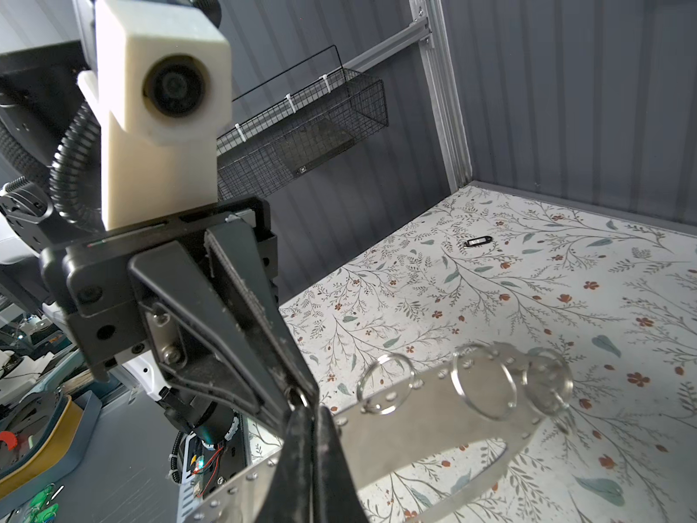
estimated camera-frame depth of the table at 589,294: 46.4 cm
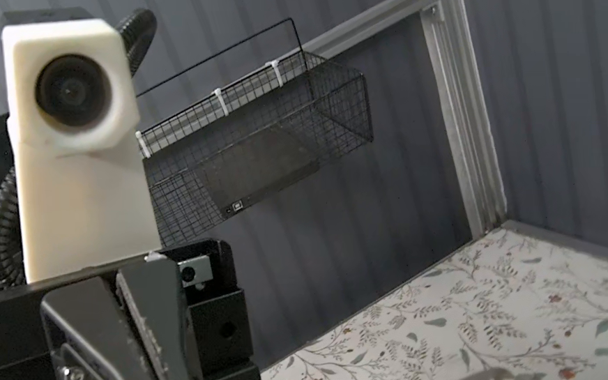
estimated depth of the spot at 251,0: 69.6 cm
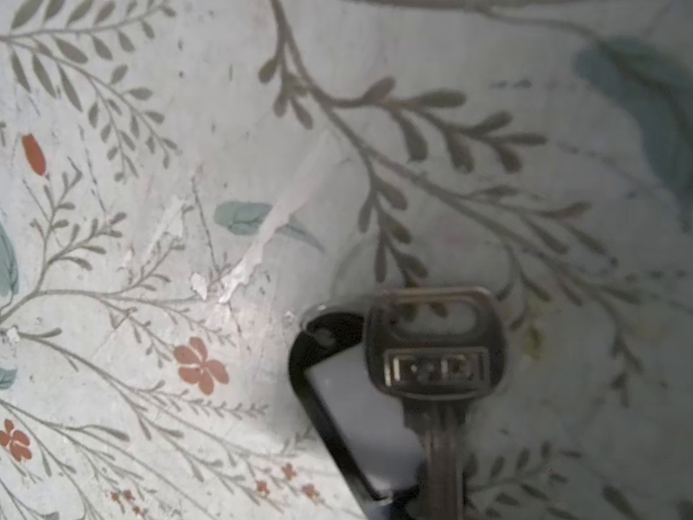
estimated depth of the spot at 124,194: 10.5 cm
